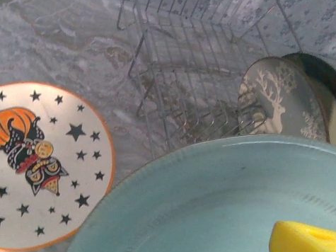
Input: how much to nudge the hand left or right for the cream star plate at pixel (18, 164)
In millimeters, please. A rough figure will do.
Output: I'd say 143 mm left.
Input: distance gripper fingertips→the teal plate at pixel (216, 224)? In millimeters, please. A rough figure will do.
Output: It's 79 mm.
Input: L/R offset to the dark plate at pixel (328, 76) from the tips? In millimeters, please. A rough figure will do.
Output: 240 mm right, more or less.
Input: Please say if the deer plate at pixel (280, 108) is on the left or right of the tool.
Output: Right!
